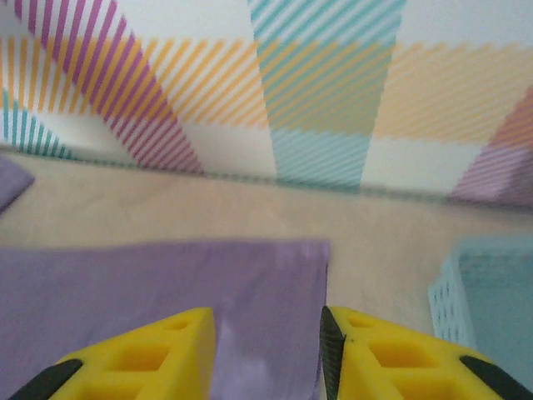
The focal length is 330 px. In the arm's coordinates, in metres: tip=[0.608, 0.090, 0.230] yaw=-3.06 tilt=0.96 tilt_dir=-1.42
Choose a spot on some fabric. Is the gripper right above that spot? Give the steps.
Fabric: pixel (72, 299)
Spot straight below the gripper: (290, 361)
Offset right in the picture ≈ -0.214 m
Offset up in the picture ≈ 0.056 m
Picture right, in the arm's axes = (cos(yaw), sin(yaw)) = (cos(-3.06), sin(-3.06)) = (-0.997, -0.082)
Picture up, in the arm's axes = (-sin(yaw), cos(yaw)) = (0.082, -0.997)
Move = offset right × picture right + offset up × picture up = -0.214 × (-0.997, -0.082) + 0.056 × (0.082, -0.997) = (0.218, -0.038) m
New position = tip + move = (0.608, 0.090) + (0.218, -0.038) = (0.826, 0.052) m
Length of the move = √(0.218² + (-0.038)²) = 0.221 m
Lined up (within 0.02 m)? 0.221 ≥ 0.02, so no
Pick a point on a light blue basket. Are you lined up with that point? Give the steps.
Light blue basket: pixel (481, 292)
Spot straight below the gripper: (290, 361)
Offset right in the picture ≈ 0.162 m
Offset up in the picture ≈ 0.049 m
Picture right, in the arm's axes = (cos(yaw), sin(yaw)) = (cos(-3.06), sin(-3.06)) = (-0.997, -0.082)
Picture up, in the arm's axes = (-sin(yaw), cos(yaw)) = (0.082, -0.997)
Move = offset right × picture right + offset up × picture up = 0.162 × (-0.997, -0.082) + 0.049 × (0.082, -0.997) = (-0.157, -0.062) m
New position = tip + move = (0.608, 0.090) + (-0.157, -0.062) = (0.451, 0.028) m
Length of the move = √((-0.157)² + (-0.062)²) = 0.169 m
Lined up (within 0.02 m)? 0.169 ≥ 0.02, so no
